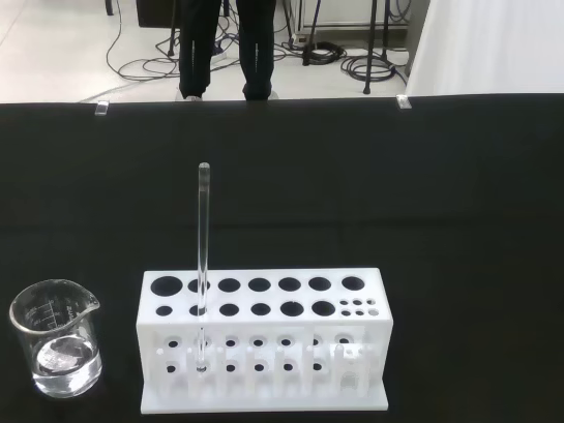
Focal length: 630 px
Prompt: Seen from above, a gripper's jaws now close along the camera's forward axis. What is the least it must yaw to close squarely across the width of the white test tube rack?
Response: Approximately 4°.

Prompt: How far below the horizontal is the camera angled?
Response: Approximately 37°.

